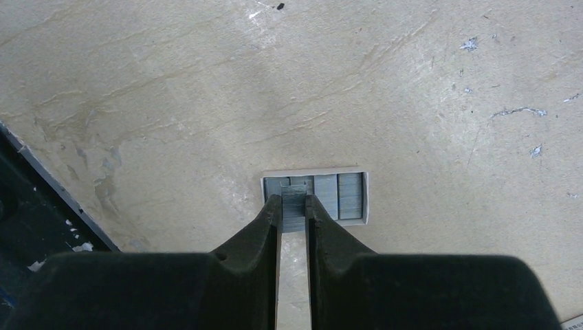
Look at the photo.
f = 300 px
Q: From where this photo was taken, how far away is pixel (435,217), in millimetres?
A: 173
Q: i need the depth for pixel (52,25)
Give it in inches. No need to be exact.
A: 6
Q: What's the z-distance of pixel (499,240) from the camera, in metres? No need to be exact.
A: 0.18
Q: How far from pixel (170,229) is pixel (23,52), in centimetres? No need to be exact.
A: 12
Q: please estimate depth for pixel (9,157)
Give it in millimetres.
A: 161
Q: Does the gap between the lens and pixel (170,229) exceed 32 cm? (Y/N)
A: N
